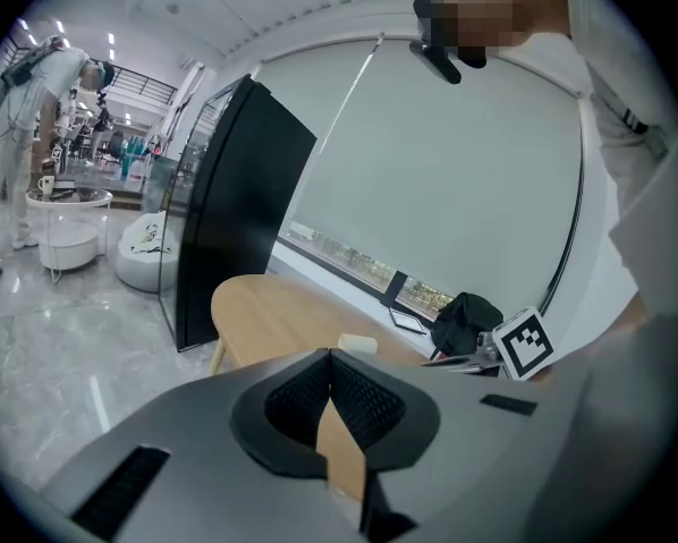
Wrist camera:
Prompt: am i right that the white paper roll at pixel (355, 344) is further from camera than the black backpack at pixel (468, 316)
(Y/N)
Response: N

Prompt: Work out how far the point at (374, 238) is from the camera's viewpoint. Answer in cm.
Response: 99.6 cm from the camera.

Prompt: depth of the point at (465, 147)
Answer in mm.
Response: Its depth is about 759 mm.

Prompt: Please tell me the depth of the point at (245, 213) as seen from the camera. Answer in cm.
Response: 54.8 cm or so.

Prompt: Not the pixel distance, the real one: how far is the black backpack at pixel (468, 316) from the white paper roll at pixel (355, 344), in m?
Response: I'd say 0.702 m.

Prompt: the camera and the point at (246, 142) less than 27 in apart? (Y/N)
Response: Y

